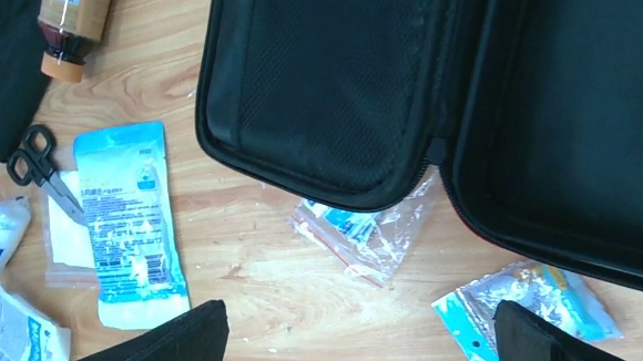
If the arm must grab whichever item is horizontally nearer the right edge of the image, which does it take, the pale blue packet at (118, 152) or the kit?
the kit

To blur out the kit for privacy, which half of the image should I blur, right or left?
right

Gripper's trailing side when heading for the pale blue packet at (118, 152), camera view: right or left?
right

